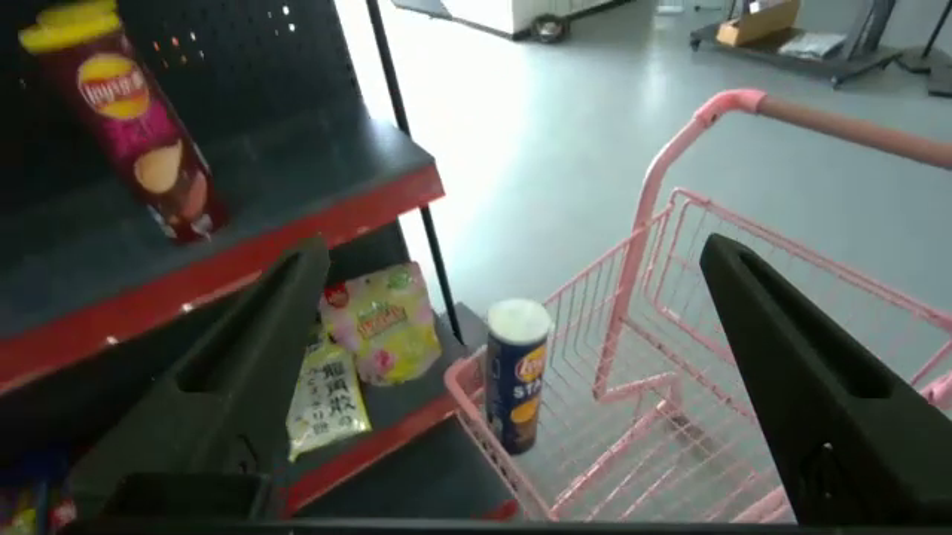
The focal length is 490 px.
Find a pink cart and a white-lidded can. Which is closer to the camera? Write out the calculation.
Pink cart: pixel (835, 127), depth: about 58.2 cm
White-lidded can: pixel (515, 372), depth: about 52.8 cm
Compare the depths: 52.8 < 58.2
Answer: white-lidded can
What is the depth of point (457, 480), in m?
1.119
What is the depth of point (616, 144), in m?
2.412
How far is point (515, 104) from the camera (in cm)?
281.7
